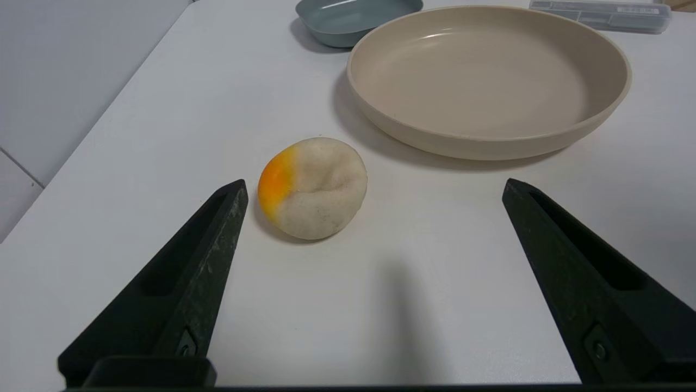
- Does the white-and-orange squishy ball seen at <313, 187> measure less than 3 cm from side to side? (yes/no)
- No.
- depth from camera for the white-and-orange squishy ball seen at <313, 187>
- 217 mm.
